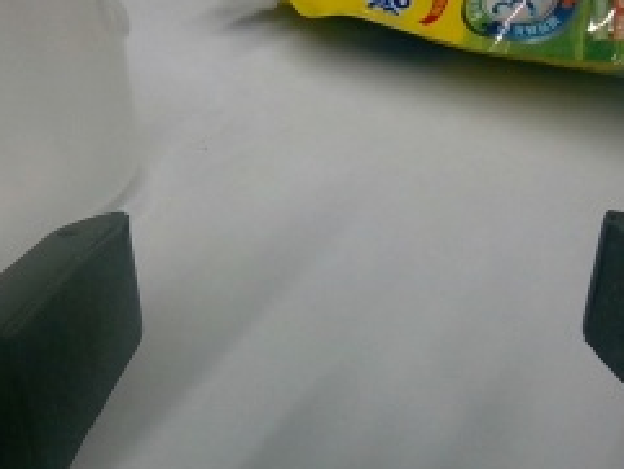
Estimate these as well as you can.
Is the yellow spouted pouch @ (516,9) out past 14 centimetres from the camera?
Yes
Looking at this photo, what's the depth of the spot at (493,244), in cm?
Roughly 17.3 centimetres.
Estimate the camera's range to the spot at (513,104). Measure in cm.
22.2 centimetres.
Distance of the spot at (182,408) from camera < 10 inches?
Yes
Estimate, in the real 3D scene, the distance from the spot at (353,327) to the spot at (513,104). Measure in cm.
My estimate is 12.5 centimetres.
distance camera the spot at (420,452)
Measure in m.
0.130 metres or so.
